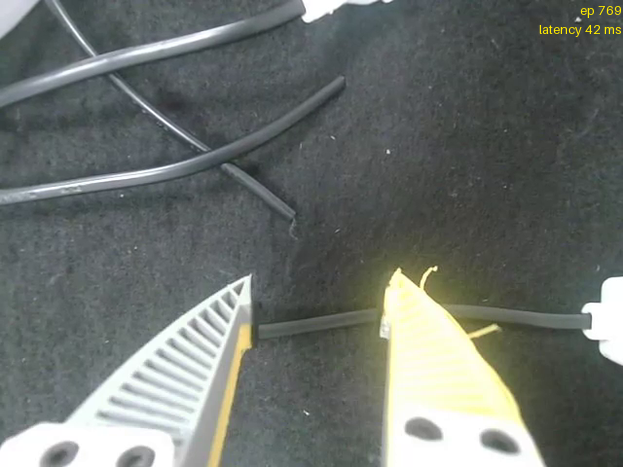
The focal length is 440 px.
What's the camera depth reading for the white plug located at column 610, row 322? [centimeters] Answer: 14.2 cm
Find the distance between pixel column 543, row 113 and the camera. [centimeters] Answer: 15.1 cm
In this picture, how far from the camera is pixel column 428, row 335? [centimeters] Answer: 10.7 cm
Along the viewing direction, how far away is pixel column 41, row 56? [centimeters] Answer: 15.1 cm
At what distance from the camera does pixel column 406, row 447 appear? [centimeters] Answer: 7.4 cm
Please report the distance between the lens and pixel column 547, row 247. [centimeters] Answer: 15.1 cm
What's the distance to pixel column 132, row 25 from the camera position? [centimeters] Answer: 15.2 cm
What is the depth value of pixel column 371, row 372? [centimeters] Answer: 15.0 cm
